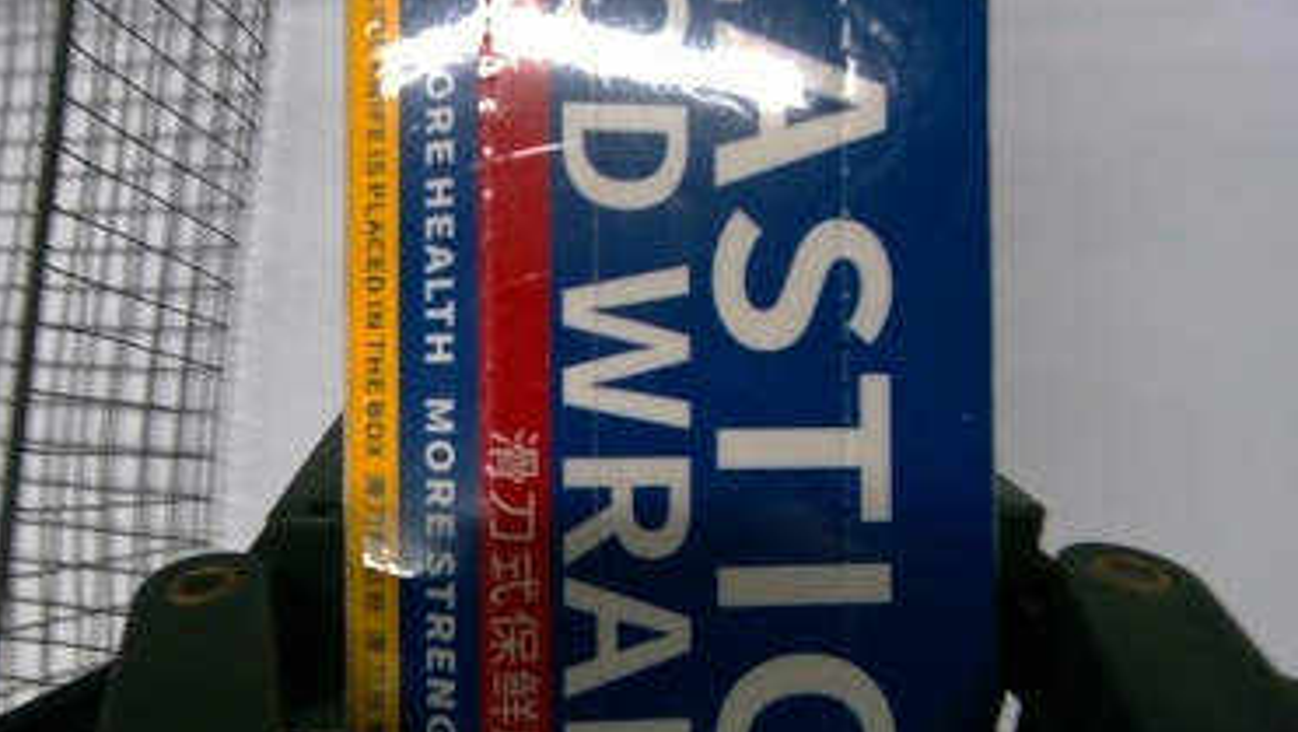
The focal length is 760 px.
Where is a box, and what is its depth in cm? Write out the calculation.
Pixel: (673, 429)
Endpoints: (348, 381), (988, 381)
Span in pixels = 988 - 348 = 640 px
Physical span: about 4.4 cm
Depth = focal length * physical span / span in pixels = 760 * 4.4 / 640 = 5.2 cm
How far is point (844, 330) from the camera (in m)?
0.052
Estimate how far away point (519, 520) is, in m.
0.052
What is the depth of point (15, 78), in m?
0.269
